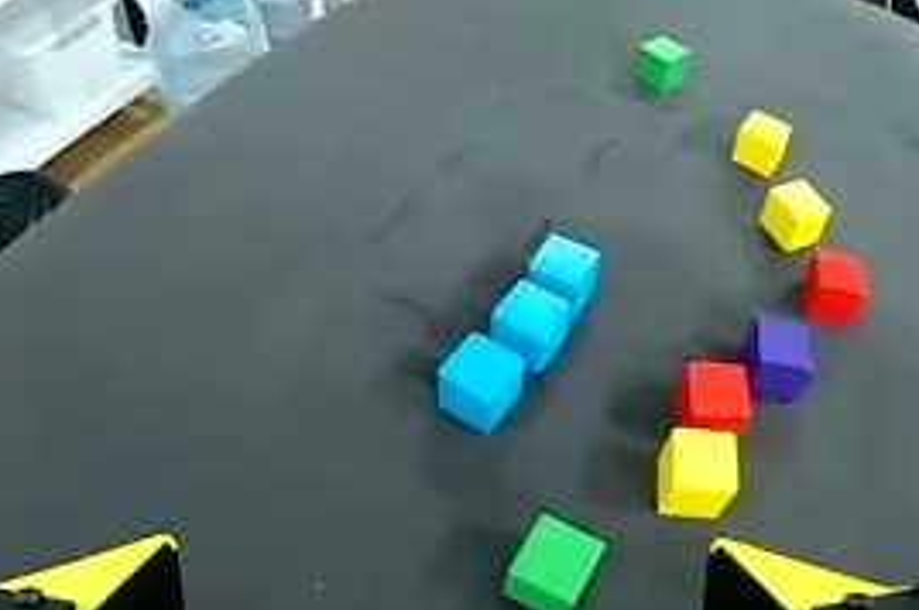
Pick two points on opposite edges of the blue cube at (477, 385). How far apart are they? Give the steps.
Real size ~ 3.9 cm
Opposite edges: (457, 416), (503, 348)
Size in the image = sqrt((503 - 457)**2 + (416 - 348)**2) = 82 px
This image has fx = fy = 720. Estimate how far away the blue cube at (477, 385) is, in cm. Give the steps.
Depth = focal length * real size / size in the image = 720 * 3.9 / 82 = 34.2 cm
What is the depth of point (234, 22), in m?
1.434
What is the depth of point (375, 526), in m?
0.312
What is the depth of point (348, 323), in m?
0.391
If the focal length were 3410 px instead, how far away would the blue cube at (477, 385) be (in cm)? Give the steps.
Depth = focal length * real size / size in the image = 3410 * 3.9 / 82 = 162.2 cm
